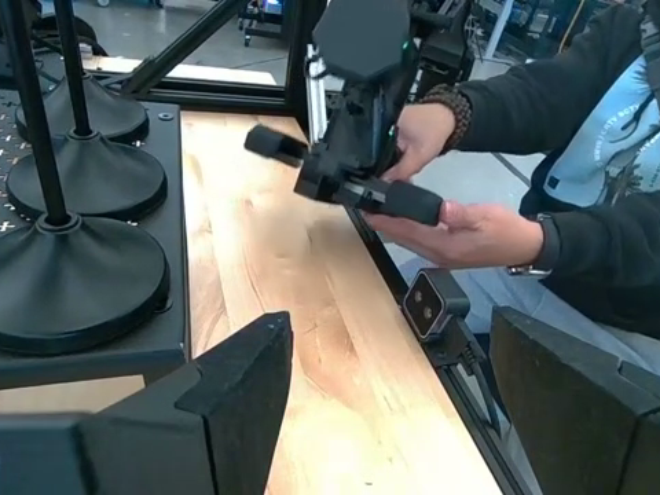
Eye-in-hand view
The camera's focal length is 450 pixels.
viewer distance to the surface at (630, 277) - 367 mm
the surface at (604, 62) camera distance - 476 mm
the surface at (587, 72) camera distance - 480 mm
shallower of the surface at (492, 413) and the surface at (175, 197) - the surface at (175, 197)
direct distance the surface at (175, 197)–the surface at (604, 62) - 490 mm
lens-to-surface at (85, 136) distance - 210 mm
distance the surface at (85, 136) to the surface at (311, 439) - 216 mm
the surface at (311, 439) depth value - 287 mm
